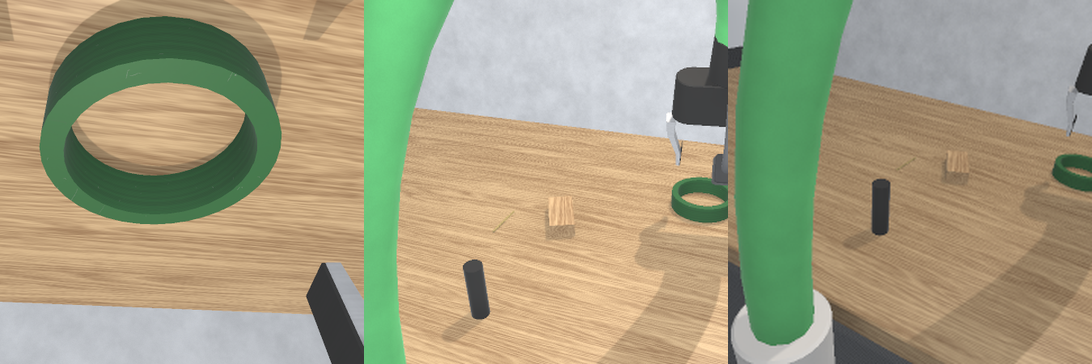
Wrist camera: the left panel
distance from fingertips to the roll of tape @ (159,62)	65 millimeters
